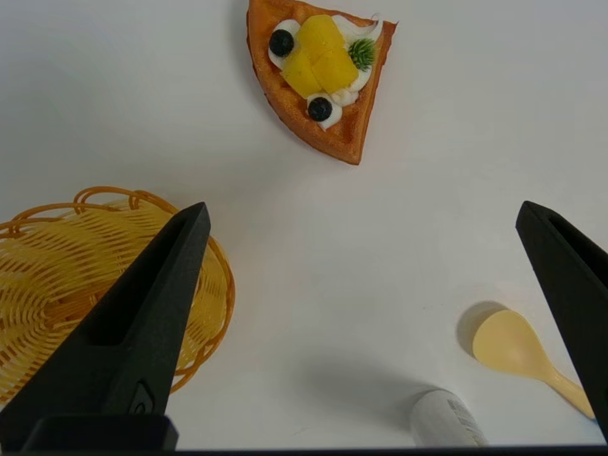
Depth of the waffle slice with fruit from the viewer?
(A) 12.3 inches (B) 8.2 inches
B
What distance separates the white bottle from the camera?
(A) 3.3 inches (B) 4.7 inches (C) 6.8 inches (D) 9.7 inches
D
